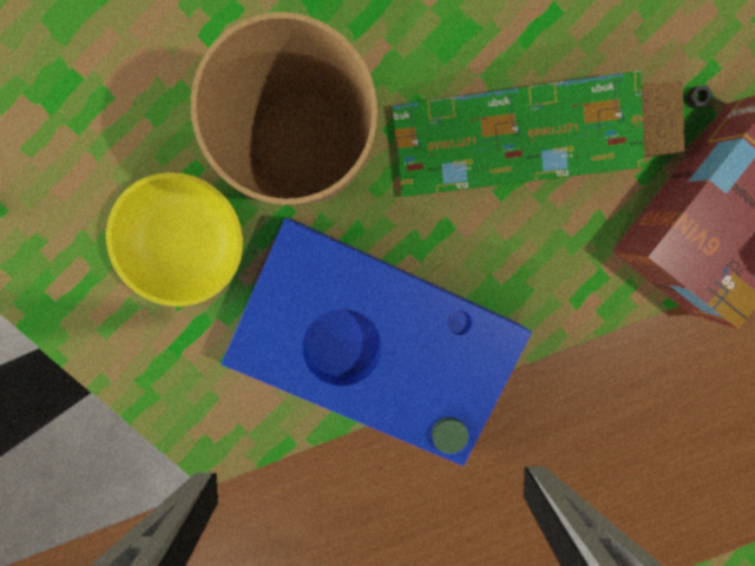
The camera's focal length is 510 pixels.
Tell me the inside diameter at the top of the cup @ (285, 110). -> 0.075 m
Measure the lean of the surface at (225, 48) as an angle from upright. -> 0°
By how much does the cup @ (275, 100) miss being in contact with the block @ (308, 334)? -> 0.011 m
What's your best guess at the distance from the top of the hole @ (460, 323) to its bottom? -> 0.005 m
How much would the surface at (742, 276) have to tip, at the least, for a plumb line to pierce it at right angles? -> 0°
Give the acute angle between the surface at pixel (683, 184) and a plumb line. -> 0°
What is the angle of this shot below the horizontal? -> 81°
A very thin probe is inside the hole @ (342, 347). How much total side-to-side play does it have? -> 0.050 m
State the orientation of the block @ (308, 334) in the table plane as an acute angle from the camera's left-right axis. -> 25°
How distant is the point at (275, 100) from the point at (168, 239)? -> 0.114 m
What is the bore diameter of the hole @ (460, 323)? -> 0.016 m
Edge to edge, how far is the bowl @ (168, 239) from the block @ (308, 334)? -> 0.016 m
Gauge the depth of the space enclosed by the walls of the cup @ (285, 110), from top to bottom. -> 0.113 m
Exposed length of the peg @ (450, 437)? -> 0.006 m
